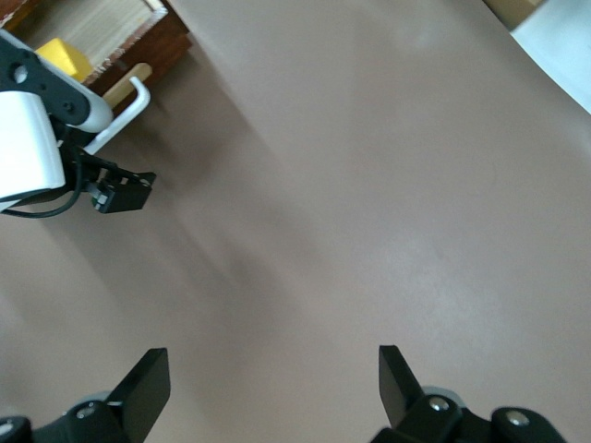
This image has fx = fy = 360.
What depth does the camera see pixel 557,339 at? 49.7 centimetres.
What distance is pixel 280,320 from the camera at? 54.8 centimetres.
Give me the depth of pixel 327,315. 53.9 centimetres.
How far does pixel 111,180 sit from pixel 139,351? 33.4 centimetres.
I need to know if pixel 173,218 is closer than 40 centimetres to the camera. No.
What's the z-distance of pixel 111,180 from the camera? 36.5 centimetres.
